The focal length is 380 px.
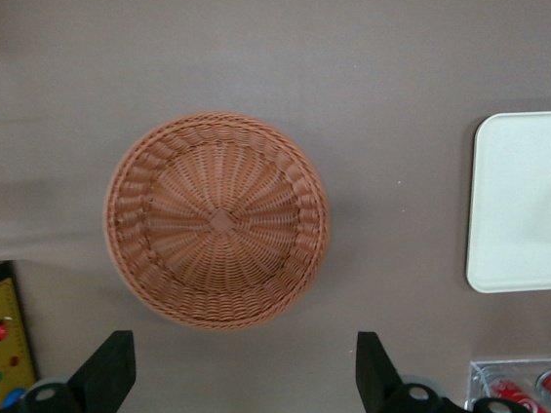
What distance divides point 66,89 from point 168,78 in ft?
0.448

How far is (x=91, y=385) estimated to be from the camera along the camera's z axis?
11.2 cm

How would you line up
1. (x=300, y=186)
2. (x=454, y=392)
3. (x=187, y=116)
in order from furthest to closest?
(x=454, y=392), (x=300, y=186), (x=187, y=116)

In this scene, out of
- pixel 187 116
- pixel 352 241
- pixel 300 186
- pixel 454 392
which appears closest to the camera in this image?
pixel 187 116

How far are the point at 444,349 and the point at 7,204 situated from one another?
2.269 feet

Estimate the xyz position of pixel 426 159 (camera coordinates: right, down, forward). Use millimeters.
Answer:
(215, -67, 538)

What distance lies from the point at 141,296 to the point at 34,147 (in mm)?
254

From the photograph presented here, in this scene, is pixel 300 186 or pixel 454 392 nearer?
pixel 300 186

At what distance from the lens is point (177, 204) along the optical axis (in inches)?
20.85

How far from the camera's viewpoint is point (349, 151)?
1.749ft

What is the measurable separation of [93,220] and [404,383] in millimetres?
523

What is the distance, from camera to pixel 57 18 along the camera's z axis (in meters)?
0.492

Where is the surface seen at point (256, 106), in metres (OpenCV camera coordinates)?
(-0.025, -0.136, 0.518)

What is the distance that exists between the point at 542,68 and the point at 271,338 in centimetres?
54.6

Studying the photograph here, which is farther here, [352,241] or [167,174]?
[352,241]

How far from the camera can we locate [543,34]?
51.2 cm

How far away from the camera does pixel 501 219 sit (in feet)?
1.820

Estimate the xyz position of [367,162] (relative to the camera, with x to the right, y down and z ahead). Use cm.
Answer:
(13.0, -6.3, 53.7)

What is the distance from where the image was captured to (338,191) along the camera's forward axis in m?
0.543

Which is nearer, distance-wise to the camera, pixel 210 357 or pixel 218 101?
pixel 218 101

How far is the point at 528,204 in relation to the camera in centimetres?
55.2

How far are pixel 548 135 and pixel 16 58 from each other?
28.90 inches

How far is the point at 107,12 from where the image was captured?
0.493 meters
